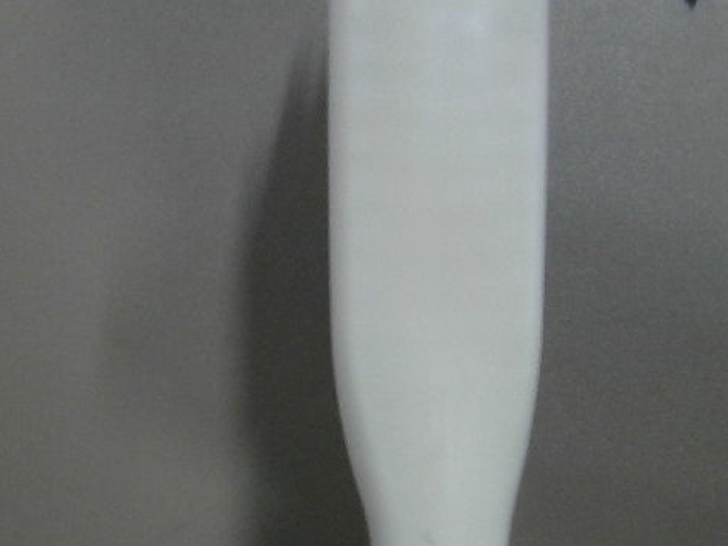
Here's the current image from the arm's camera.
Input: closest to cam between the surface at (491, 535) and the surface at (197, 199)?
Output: the surface at (491, 535)
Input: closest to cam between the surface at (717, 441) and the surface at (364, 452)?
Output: the surface at (364, 452)
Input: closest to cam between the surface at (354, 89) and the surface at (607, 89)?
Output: the surface at (354, 89)
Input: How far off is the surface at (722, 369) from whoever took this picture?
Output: approximately 22.0 centimetres
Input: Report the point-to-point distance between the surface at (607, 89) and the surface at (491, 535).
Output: approximately 15.6 centimetres
